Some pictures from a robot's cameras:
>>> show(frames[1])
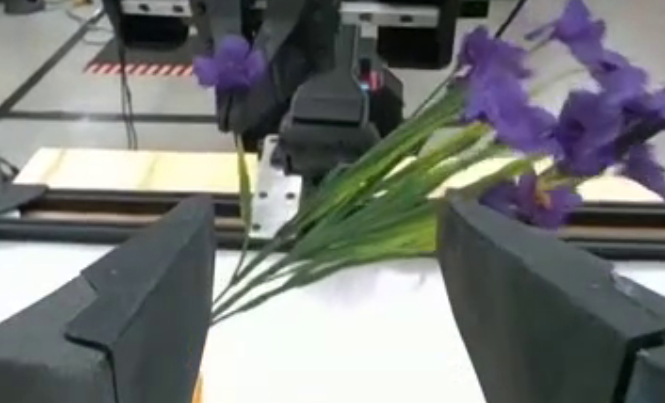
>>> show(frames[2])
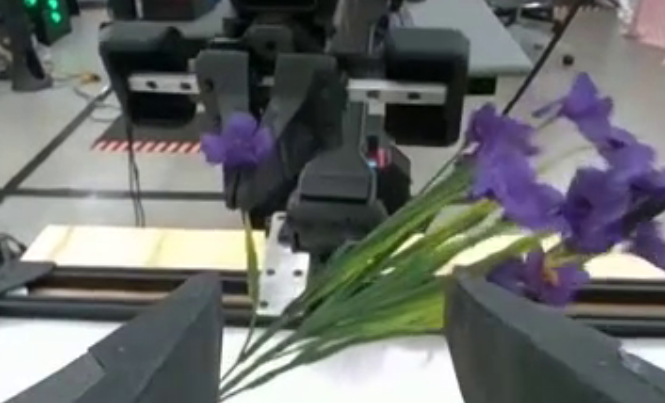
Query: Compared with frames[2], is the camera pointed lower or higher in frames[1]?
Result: Lower.
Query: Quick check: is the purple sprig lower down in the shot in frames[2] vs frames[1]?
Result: Yes.
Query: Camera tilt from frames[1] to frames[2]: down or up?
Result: Up.
